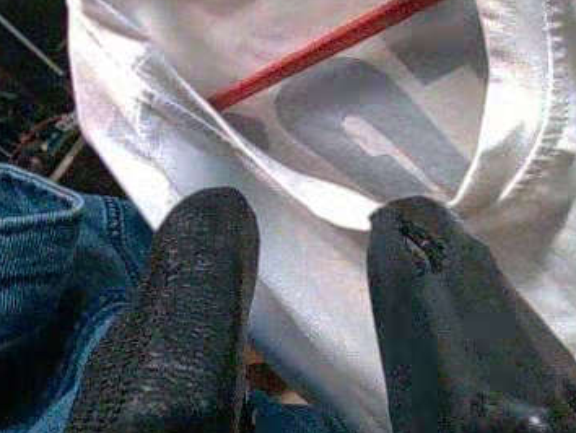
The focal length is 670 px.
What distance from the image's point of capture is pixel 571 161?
22.4 cm

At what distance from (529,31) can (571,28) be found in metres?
0.011

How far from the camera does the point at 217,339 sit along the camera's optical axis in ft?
0.217

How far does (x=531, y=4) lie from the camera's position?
0.609ft

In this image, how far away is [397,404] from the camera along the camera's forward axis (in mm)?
81

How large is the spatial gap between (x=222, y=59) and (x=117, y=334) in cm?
23.0

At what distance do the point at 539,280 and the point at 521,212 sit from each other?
0.044m

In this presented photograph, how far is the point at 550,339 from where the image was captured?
0.231ft

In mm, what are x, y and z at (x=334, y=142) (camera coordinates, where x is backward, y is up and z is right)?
(-291, 33, 20)

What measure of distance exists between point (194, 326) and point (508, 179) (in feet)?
0.613

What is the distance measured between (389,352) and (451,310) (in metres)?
0.018

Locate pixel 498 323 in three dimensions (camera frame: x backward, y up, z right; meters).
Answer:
(-0.069, -0.011, 0.022)

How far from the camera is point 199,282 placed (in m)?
0.071

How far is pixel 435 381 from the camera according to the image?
0.068 meters

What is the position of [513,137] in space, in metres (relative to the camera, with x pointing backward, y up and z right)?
(-0.217, 0.026, 0.073)

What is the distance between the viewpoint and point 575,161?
8.82 inches

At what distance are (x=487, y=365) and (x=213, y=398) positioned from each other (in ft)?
0.086

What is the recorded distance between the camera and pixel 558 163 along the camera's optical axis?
0.737 ft
